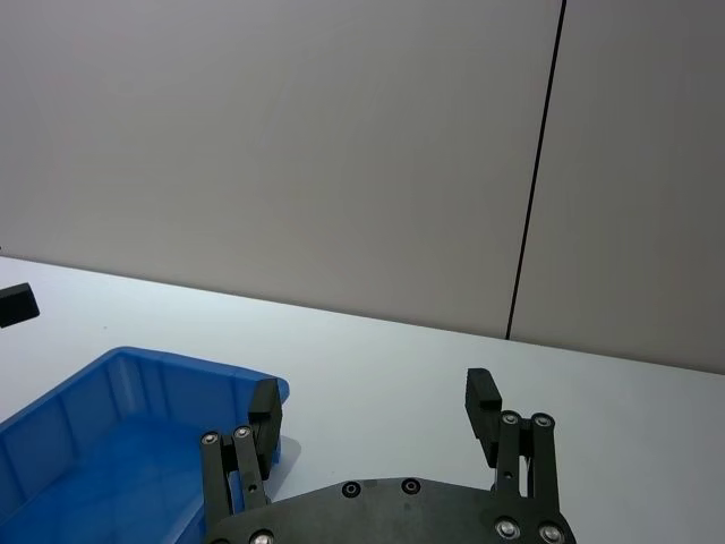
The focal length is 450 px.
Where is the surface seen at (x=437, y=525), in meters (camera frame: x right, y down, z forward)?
(0.016, 0.053, 0.093)

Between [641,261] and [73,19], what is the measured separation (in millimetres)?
779

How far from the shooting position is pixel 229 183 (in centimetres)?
62.2

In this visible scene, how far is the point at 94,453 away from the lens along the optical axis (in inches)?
14.84

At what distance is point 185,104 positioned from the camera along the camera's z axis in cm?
59.9

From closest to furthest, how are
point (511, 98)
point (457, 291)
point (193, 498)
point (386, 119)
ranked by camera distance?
point (193, 498) → point (511, 98) → point (386, 119) → point (457, 291)

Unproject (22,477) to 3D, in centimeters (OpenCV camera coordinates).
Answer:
(-24.9, 15.1, 32.6)

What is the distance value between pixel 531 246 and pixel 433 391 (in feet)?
0.677

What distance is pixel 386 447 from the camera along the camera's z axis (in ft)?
1.314

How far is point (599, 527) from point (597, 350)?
259mm

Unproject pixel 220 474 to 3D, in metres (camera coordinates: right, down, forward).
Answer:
(-0.040, 0.057, 0.126)

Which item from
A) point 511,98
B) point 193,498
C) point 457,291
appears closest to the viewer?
point 193,498

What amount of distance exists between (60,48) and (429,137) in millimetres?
535

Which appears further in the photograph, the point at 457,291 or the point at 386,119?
the point at 457,291

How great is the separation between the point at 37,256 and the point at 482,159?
78.3 cm

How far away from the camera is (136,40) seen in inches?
22.99

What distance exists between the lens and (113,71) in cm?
61.0

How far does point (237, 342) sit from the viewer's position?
0.553m

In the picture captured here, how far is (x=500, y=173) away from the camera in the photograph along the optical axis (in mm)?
505

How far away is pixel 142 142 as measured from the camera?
63.9cm

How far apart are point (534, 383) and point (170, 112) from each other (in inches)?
22.83

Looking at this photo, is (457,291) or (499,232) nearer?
(499,232)
